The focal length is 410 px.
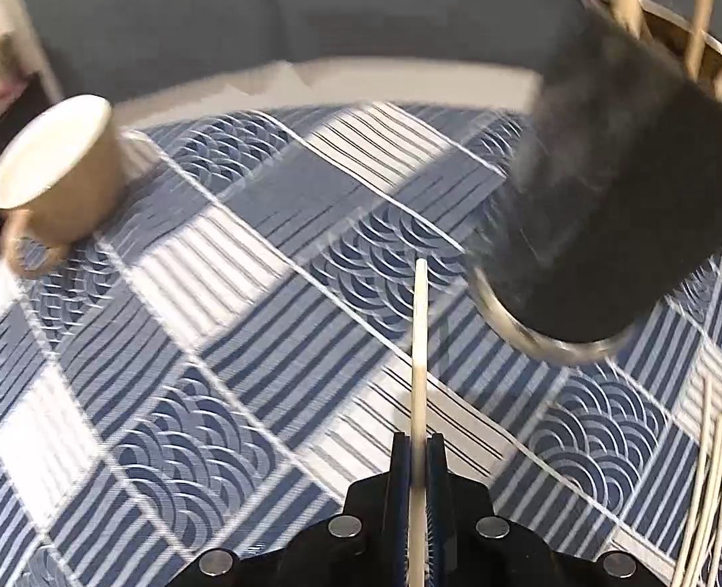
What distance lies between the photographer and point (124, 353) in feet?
0.675

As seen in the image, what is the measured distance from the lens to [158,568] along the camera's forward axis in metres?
0.151

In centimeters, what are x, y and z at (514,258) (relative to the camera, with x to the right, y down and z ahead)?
(7.0, -1.8, 18.2)

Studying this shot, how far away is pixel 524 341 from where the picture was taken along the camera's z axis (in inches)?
8.08

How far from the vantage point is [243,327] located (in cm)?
21.3

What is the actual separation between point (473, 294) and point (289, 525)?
0.154 m

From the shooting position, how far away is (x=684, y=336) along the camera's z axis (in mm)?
211

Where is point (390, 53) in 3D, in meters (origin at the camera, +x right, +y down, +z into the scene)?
(0.020, -0.218, 0.327)

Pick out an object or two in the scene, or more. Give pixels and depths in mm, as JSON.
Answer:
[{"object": "holder", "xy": [637, 197], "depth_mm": 110}]

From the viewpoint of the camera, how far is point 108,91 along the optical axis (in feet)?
1.038

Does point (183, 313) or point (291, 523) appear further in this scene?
point (183, 313)

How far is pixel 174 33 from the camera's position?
28.2cm

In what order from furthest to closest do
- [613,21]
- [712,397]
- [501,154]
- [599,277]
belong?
[501,154], [712,397], [599,277], [613,21]

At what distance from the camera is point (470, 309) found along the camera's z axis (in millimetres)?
219

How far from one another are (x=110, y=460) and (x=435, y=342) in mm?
187

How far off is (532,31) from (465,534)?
0.388 meters

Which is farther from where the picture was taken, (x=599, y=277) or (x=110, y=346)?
(x=110, y=346)

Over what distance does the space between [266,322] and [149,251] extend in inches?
3.89
